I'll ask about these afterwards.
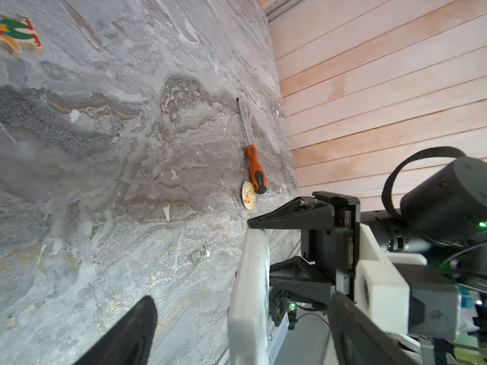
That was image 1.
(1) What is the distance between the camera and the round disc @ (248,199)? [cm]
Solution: 42.0 centimeters
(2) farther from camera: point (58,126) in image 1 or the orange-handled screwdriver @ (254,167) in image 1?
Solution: the orange-handled screwdriver @ (254,167) in image 1
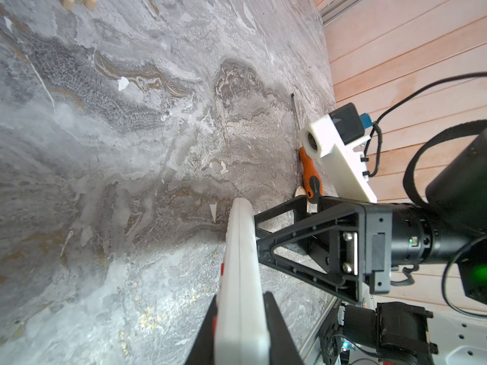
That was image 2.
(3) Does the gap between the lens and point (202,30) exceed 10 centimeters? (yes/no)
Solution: yes
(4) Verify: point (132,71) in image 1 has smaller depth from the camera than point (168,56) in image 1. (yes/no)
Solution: yes
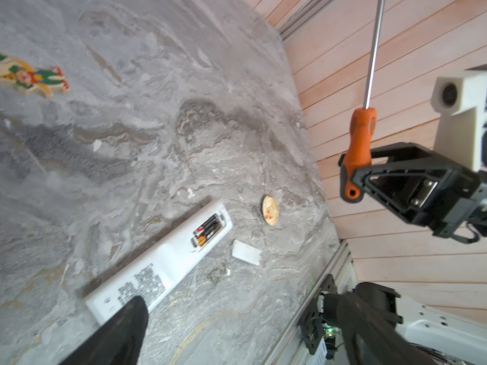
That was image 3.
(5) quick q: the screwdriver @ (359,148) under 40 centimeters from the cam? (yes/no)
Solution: yes
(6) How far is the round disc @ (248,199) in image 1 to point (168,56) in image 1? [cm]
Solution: 26.6 centimeters
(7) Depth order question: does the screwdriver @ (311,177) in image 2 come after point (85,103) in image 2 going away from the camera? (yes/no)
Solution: yes
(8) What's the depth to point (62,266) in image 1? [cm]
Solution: 16.9 centimeters
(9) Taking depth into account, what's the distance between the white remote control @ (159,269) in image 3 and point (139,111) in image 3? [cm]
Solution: 17.9 centimeters
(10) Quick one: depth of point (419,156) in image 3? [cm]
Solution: 23.1 centimeters
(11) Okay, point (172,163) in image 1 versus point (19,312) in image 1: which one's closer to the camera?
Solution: point (19,312) in image 1
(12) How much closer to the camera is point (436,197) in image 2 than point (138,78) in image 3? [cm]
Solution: 9.6 centimeters
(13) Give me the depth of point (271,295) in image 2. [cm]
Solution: 8.0 centimeters
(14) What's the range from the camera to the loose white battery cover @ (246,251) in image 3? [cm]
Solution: 33.0 centimeters
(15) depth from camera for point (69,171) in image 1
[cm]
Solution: 18.4 centimeters
